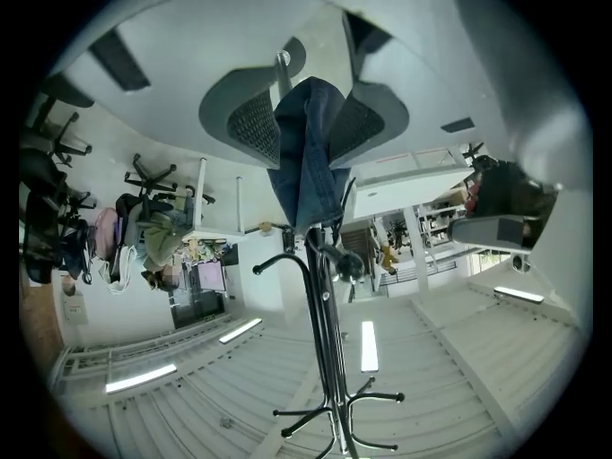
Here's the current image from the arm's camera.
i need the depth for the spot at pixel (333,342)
0.20 m.

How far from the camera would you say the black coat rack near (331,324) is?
0.20 m.

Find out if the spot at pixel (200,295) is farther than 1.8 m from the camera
Yes.

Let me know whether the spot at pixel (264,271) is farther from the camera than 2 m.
Yes.

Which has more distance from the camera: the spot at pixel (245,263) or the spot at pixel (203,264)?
The spot at pixel (245,263).

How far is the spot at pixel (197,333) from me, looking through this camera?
2.62 m.

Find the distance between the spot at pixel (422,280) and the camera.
2.91 m.

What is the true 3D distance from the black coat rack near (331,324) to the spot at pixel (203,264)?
1.91 m.

